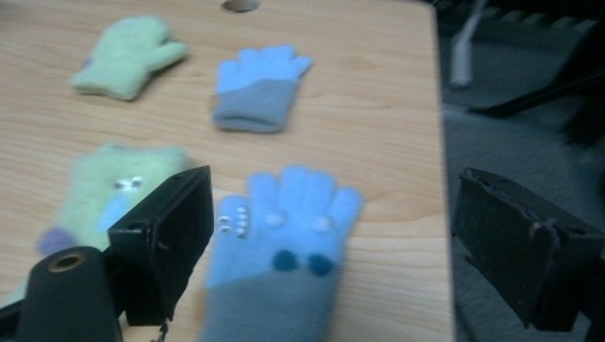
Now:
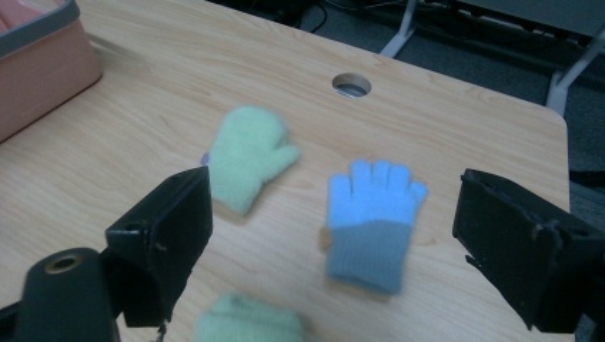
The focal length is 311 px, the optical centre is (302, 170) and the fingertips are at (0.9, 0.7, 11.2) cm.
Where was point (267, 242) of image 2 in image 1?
[158, 117]
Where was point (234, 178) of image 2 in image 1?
[116, 68]
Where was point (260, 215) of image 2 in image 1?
[149, 100]
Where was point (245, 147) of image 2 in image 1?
[128, 45]
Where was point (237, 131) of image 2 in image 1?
[120, 35]
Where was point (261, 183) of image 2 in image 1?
[147, 71]
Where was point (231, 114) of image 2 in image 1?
[114, 25]
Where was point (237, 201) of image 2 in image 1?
[120, 84]
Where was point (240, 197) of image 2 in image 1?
[122, 80]
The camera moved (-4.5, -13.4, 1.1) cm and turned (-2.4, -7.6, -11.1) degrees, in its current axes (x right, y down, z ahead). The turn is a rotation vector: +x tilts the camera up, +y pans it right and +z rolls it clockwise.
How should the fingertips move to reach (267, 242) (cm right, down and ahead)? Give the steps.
Same point in image 1: (158, 117)
Lens distortion: small
Without the rotation = (158, 117) rotated by (2.4, 7.6, 11.1) degrees = (217, 85)
Disparity in y = 85 - 242 = -157 px
Pixels from centre = 85 - 170 = -85 px
Depth = (focal length × move down - pixels from centre × move ahead) / disparity = (311 × (-13.4) - (-85) × 1.1) / (-157) = (-4167.4 - (-93.5)) / (-157) = -4073.9 / (-157) = 25.9 cm
Right of the camera = (x - centre x) × depth / focal length = (267 - 302) × 25.9 / 311 = -2.9 cm
Down from the camera = (y - centre y) × depth / focal length = (242 - 170) × 25.9 / 311 = 6.0 cm
Offset = (right, down, depth) - fingertips = (-2.9, 6.0, 25.9) - (0.9, 0.7, 11.2) = (-3.8, 5.3, 14.7) cm
Between the fingers? no
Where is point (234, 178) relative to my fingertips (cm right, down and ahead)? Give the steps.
Same point in image 1: (116, 68)
Lens distortion: small
Without the rotation = (116, 68) rotated by (2.4, 7.6, 11.1) degrees = (188, 32)
Disparity in y = 32 - 178 = -146 px
Pixels from centre = 32 - 170 = -138 px
Depth = (focal length × move down - pixels from centre × move ahead) / disparity = (311 × (-13.4) - (-138) × 1.1) / (-146) = (-4167.4 - (-151.8)) / (-146) = -4015.6 / (-146) = 27.5 cm
Right of the camera = (x - centre x) × depth / focal length = (234 - 302) × 27.5 / 311 = -6.0 cm
Down from the camera = (y - centre y) × depth / focal length = (178 - 170) × 27.5 / 311 = 0.7 cm
Offset = (right, down, depth) - fingertips = (-6.0, 0.7, 27.5) - (0.9, 0.7, 11.2) = (-6.9, 0.0, 16.3) cm
Between the fingers? no
